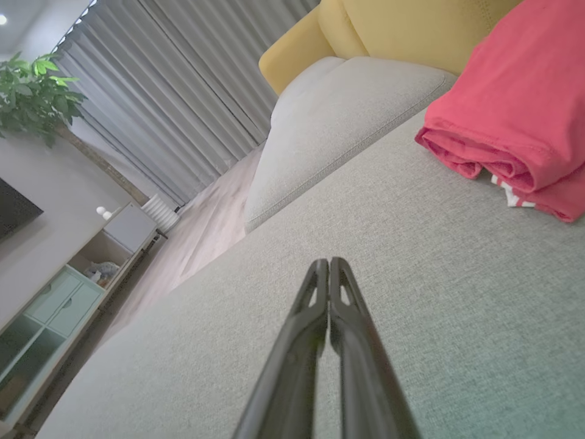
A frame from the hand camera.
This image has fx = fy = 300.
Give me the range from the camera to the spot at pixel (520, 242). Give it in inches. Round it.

That's 6 in.

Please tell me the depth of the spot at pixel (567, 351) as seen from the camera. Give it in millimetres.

Looks like 108 mm.

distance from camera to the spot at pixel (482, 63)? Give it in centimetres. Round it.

24 cm or so.

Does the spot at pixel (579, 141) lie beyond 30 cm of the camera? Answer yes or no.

No.

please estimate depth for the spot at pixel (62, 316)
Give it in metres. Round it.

About 1.96 m from the camera.

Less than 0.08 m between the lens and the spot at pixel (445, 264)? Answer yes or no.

No.

